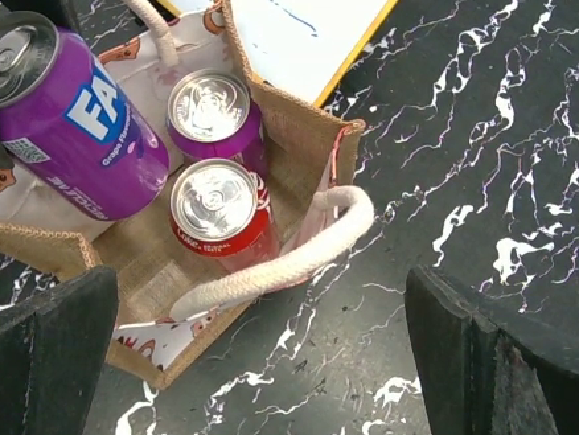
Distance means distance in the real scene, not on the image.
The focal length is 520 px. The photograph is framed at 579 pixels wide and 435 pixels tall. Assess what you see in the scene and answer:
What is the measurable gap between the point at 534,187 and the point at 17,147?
1.318ft

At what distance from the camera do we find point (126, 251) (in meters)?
0.42

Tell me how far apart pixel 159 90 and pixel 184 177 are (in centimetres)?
7.7

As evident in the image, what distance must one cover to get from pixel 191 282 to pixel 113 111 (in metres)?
0.19

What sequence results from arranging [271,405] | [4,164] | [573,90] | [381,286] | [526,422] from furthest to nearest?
[573,90], [381,286], [271,405], [4,164], [526,422]

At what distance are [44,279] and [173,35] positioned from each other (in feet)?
0.75

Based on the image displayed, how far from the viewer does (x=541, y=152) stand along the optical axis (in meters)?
0.46

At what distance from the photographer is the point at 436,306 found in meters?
0.12

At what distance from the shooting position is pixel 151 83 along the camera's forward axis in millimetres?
350

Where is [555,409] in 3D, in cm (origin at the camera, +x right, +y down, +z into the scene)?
(3.7, 2.7, 7.3)

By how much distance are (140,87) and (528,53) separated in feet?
1.20

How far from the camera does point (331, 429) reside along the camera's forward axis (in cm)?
39.0

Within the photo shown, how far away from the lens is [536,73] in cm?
48.7

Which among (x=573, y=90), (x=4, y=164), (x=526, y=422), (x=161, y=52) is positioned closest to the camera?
(x=526, y=422)

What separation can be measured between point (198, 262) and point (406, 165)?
19.6 centimetres

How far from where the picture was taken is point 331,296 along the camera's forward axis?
0.42 meters

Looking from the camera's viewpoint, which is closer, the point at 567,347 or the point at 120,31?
the point at 567,347

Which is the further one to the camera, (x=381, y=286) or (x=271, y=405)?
(x=381, y=286)

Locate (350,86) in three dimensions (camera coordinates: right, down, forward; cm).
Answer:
(5.6, -12.0, 47.8)

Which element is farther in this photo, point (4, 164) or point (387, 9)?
point (387, 9)

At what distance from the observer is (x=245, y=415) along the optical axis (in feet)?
1.29

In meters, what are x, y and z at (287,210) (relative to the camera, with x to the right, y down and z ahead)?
(-0.002, -0.006, 0.437)

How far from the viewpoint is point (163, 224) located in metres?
0.43
